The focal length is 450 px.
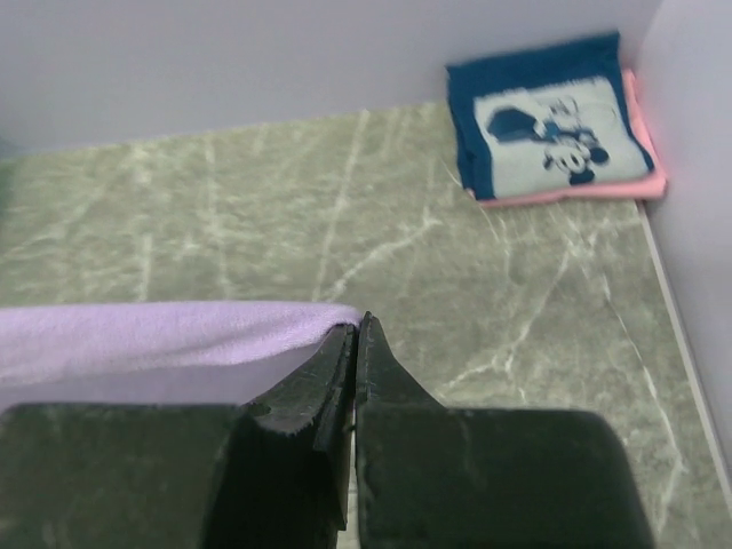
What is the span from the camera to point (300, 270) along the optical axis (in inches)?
22.41

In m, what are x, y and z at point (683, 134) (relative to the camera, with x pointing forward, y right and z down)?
(0.494, 0.343, -0.154)

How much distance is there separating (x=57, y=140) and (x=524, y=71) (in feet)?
2.295

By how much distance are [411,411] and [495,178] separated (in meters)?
0.520

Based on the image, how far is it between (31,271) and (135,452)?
2.478 feet

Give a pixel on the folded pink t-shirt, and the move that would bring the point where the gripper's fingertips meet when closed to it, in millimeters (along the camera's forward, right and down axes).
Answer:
(595, 187), offset (380, 266, -120)

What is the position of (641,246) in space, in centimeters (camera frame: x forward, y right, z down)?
(52.2, 31.1, -3.0)

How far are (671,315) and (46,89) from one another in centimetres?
83.8

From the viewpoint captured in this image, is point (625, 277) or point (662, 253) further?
point (662, 253)

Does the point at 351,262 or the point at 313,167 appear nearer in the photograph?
the point at 351,262

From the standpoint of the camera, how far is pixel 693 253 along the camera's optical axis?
49.1 cm

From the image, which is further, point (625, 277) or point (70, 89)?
point (70, 89)

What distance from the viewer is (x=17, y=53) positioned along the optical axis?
55.3 centimetres

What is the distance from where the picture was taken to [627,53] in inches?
22.79

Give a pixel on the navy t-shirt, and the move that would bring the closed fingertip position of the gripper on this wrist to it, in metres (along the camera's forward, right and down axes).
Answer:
[549,114], offset (0.396, 0.218, -0.211)

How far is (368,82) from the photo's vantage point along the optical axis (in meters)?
0.615

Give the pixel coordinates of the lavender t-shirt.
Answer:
(149, 337)

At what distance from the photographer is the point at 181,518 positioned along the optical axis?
0.029 m

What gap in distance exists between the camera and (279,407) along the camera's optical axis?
0.076 meters

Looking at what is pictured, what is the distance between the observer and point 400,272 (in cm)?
55.0

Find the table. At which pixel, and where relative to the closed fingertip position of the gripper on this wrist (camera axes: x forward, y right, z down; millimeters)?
(229,206), offset (472, -197, -110)
